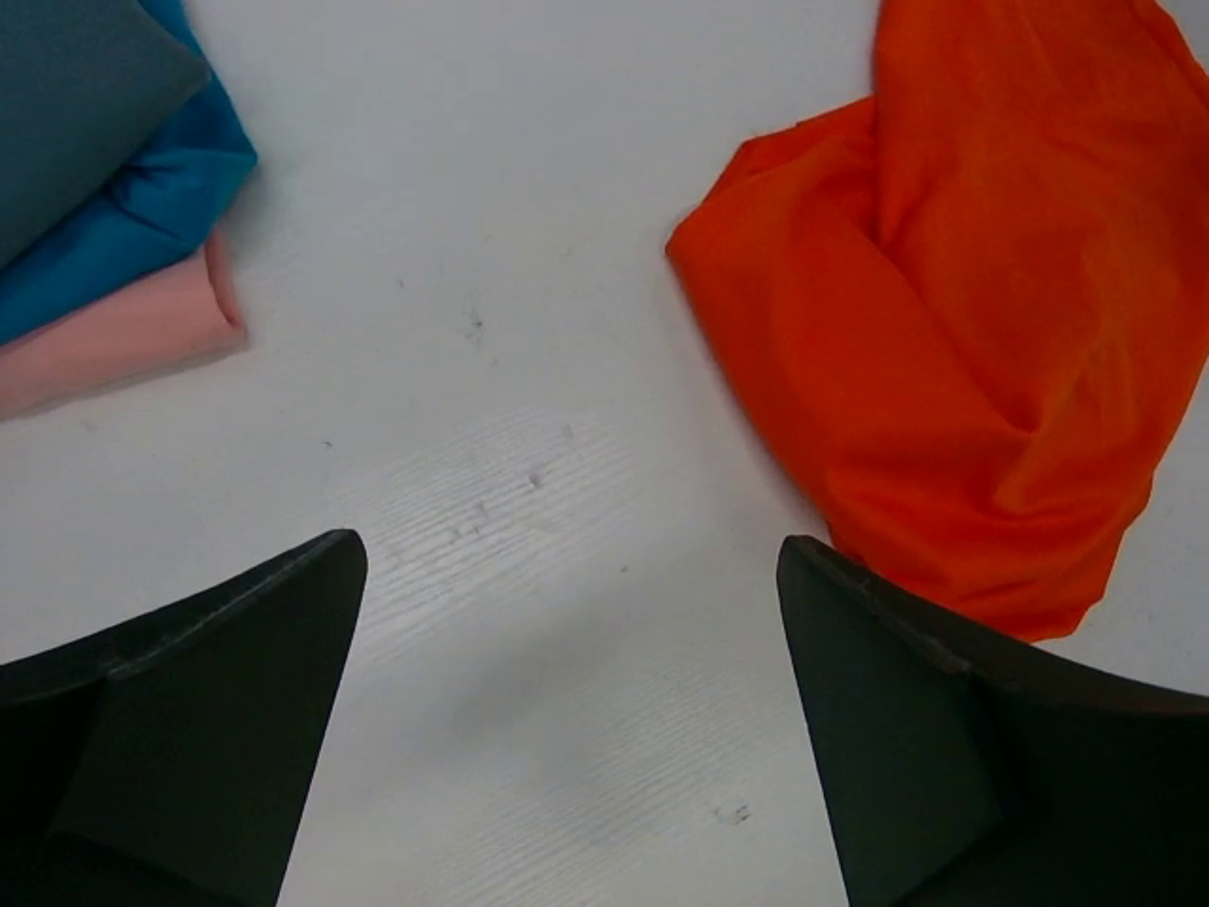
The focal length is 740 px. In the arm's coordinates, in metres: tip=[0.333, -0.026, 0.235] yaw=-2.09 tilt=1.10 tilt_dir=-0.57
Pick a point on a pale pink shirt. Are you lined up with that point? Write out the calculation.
Pale pink shirt: pixel (133, 341)
Spot straight below the gripper: (538, 595)
Offset right in the image ≈ -0.185 m
Offset up in the image ≈ 0.108 m
Image right, in the arm's axes = (cos(yaw), sin(yaw)) = (cos(-2.09), sin(-2.09)) = (-0.496, -0.868)
Image up, in the arm's axes = (-sin(yaw), cos(yaw)) = (0.868, -0.496)
Move = offset right * image right + offset up * image up = -0.185 * (-0.496, -0.868) + 0.108 * (0.868, -0.496) = (0.186, 0.107) m
Target = tip + move = (0.333, -0.026) + (0.186, 0.107) = (0.519, 0.081) m
Distance to move = sqrt(0.186^2 + 0.107^2) = 0.215 m
Lined up (within 0.02 m)? 0.215 >= 0.02, so no
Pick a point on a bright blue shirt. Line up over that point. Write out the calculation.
Bright blue shirt: pixel (161, 199)
Spot straight below the gripper: (538, 595)
Offset right in the image ≈ -0.166 m
Offset up in the image ≈ 0.162 m
Image right, in the arm's axes = (cos(yaw), sin(yaw)) = (cos(-2.09), sin(-2.09)) = (-0.496, -0.868)
Image up, in the arm's axes = (-sin(yaw), cos(yaw)) = (0.868, -0.496)
Move = offset right * image right + offset up * image up = -0.166 * (-0.496, -0.868) + 0.162 * (0.868, -0.496) = (0.223, 0.064) m
Target = tip + move = (0.333, -0.026) + (0.223, 0.064) = (0.556, 0.038) m
Distance to move = sqrt(0.223^2 + 0.064^2) = 0.232 m
Lined up already (within 0.02 m)? 0.232 >= 0.02, so no
